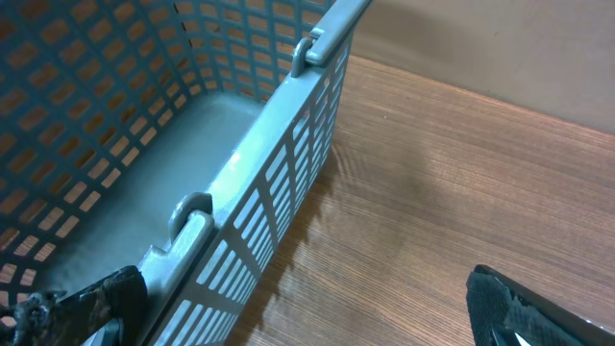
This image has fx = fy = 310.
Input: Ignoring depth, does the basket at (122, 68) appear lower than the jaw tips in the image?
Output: No
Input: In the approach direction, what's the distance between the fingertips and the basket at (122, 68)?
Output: ~309 millimeters
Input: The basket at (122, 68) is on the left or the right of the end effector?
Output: Left
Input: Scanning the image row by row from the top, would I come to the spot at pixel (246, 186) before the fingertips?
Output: Yes
